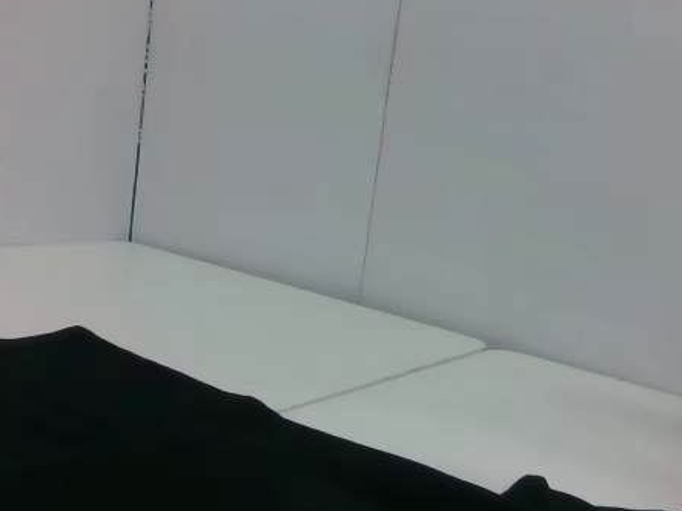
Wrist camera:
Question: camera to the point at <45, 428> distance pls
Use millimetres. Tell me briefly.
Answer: Around 584 millimetres.

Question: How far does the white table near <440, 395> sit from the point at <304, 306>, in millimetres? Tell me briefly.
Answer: Close to 293 millimetres.

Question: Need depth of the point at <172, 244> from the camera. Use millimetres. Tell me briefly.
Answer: I'd estimate 1258 millimetres.

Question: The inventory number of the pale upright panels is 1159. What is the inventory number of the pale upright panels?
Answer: It is 1159.

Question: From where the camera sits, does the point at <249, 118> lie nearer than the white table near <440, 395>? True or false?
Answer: False

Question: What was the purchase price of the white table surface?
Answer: The price of the white table surface cannot be determined from the photo.

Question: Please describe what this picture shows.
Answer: The picture shows white tabletop-like surfaces meeting at a seam, pale upright panels behind them, and a large black shape along the bottom.

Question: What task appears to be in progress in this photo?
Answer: No particular task is evident, as no object is visibly being handled.

